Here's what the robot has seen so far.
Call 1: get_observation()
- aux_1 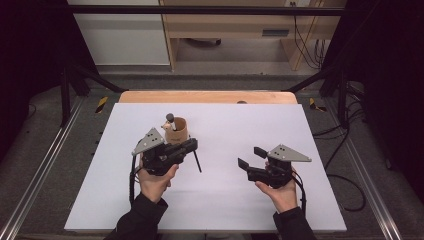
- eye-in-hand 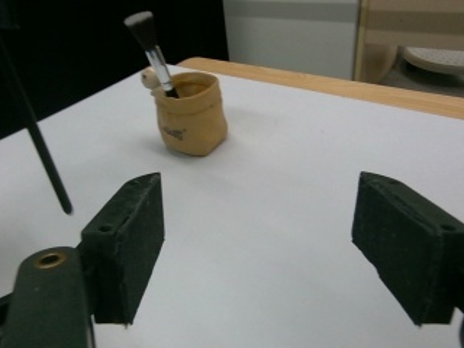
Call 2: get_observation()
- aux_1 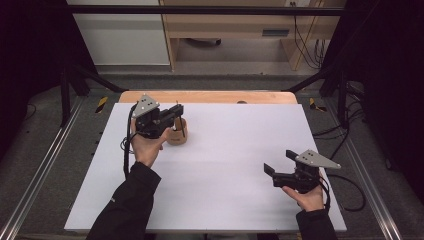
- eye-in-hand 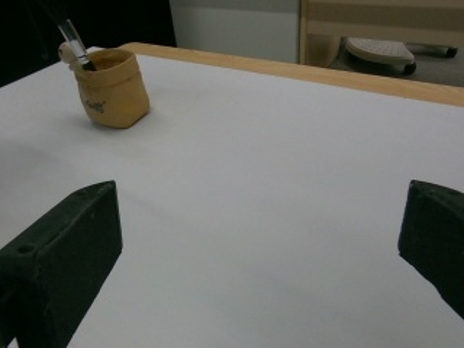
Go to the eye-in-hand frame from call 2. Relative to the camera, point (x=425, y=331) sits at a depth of 0.184 m.
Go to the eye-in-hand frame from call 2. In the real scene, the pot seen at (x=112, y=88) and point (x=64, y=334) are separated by 0.340 m, point to point.
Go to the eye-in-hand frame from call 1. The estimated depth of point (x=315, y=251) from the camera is 0.251 m.
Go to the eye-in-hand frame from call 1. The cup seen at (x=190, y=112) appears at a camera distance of 0.338 m.
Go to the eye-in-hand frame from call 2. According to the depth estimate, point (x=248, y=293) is 0.213 m from the camera.
